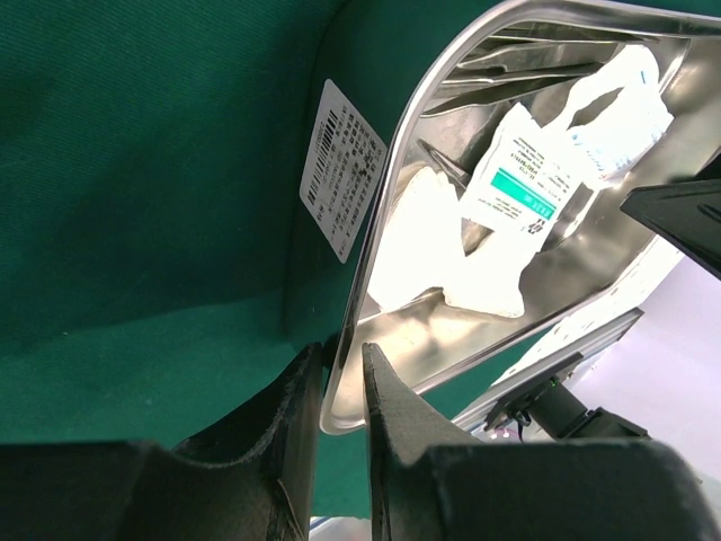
From the camera's viewpoint, the closer of the spot at 385,126 and the spot at 593,319 is the spot at 385,126.
In the real scene, the spot at 552,318 and the spot at 385,126 are separated by 7.7 inches, point to point.
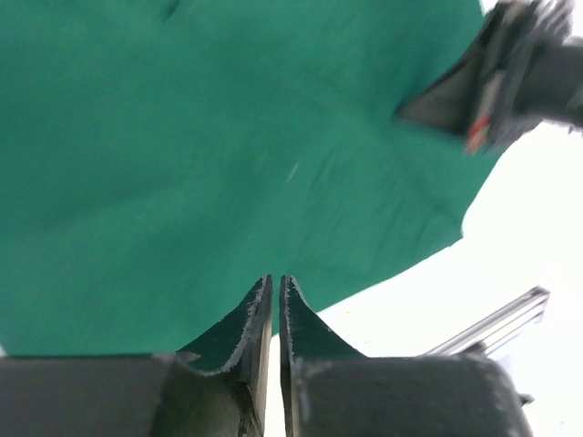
From the camera's viewpoint, the closer of the spot at 439,338 and the spot at 281,56 is the spot at 281,56.
In the real scene, the spot at 170,66 and the spot at 436,121 are separated by 8.3 inches, point to point.
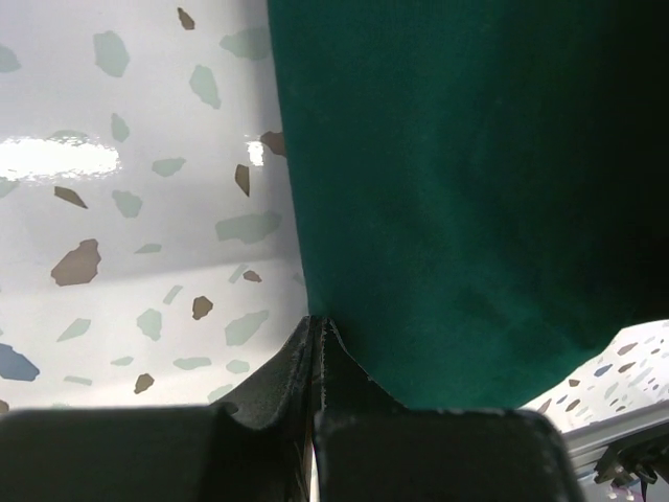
From the camera's viewpoint, the closer of the spot at 303,53 and the spot at 595,424 is the spot at 303,53.
In the real scene, the spot at 450,264 and the spot at 595,424 are separated by 13.7 inches, point to point.
